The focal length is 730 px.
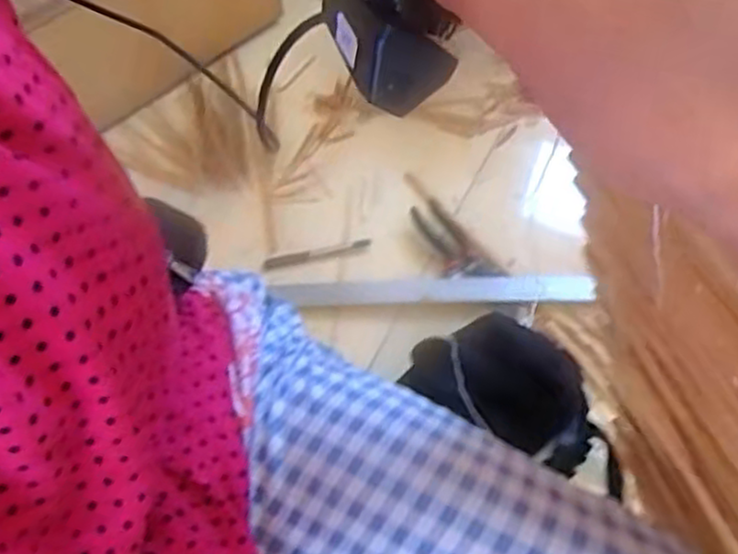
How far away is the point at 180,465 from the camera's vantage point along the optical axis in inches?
14.94

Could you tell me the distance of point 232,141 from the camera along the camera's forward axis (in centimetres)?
104.4

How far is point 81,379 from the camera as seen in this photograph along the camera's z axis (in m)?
0.28

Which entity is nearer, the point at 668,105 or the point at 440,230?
the point at 668,105

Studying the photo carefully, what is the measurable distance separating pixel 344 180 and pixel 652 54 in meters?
0.86

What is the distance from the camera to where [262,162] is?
1.03m

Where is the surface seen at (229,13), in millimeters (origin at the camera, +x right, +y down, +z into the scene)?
(-210, -397, 1097)

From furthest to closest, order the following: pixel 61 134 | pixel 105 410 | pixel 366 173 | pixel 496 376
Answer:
1. pixel 366 173
2. pixel 496 376
3. pixel 105 410
4. pixel 61 134

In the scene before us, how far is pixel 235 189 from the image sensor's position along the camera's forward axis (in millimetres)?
1010

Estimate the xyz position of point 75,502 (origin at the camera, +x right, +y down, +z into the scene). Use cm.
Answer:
(-12.5, 9.6, 31.1)

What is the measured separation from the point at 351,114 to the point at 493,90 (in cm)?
21.9

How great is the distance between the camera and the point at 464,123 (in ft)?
3.53

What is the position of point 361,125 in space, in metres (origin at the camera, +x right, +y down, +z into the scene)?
(-0.011, -0.221, 1.062)

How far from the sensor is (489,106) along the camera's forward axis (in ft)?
3.58

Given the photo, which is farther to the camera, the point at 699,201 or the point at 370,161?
the point at 370,161

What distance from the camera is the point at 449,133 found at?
1.07m

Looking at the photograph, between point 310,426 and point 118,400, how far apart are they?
14.7 cm

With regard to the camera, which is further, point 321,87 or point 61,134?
point 321,87

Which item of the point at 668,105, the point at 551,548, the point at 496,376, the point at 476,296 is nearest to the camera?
the point at 668,105

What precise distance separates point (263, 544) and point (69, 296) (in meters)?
0.21

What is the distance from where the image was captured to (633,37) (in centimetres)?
15.1

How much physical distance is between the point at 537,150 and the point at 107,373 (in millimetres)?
857

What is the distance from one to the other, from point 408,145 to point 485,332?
0.35 meters
